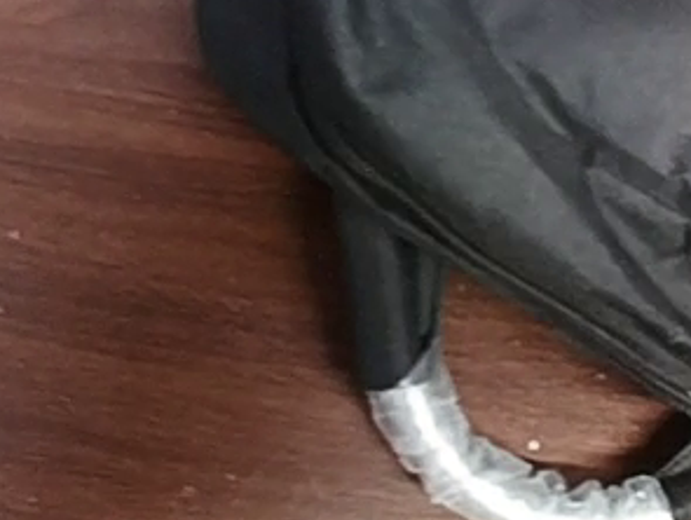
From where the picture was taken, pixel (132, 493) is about 19.2 cm away.
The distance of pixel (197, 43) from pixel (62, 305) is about 8.2 cm.
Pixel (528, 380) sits 22.5 cm from the camera.
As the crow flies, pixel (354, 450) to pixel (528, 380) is 5.6 cm.
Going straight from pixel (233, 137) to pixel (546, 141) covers 9.6 cm.
